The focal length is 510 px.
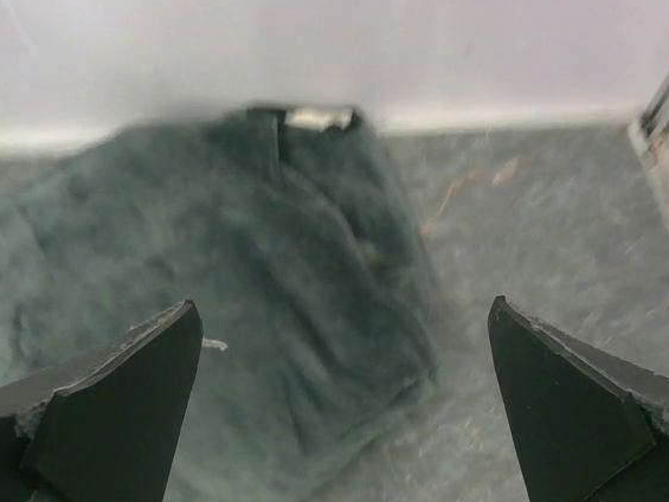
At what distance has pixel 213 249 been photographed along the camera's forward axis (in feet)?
1.311

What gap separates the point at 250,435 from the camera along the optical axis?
350 millimetres

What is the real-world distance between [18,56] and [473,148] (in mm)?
462

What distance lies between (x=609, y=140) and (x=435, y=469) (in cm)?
37.2

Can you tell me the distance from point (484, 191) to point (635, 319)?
0.583 feet

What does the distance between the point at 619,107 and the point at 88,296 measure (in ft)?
1.771

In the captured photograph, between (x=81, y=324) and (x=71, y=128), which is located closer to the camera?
(x=81, y=324)

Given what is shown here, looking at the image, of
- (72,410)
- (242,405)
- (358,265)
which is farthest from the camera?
(358,265)

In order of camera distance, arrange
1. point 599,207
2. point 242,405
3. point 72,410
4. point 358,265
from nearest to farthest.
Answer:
point 72,410, point 242,405, point 358,265, point 599,207

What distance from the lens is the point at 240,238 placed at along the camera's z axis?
0.406 metres

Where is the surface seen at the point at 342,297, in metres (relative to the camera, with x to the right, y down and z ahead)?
(0.007, 0.036, 0.397)

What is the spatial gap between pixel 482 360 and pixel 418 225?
0.465 feet

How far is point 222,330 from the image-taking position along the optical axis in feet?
1.212

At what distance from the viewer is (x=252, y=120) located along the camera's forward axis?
53.4cm

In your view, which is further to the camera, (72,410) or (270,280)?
(270,280)

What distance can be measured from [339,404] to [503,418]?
0.140 m

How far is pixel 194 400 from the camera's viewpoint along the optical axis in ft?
1.131

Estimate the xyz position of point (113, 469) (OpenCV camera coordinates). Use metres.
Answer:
(-0.041, 0.040, 0.094)

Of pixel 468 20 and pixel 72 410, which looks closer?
pixel 72 410

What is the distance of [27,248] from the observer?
1.366 ft

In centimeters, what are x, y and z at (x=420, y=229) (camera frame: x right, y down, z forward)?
(8.4, -2.1, 49.4)

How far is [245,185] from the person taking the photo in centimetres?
43.0

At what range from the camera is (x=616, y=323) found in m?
0.432
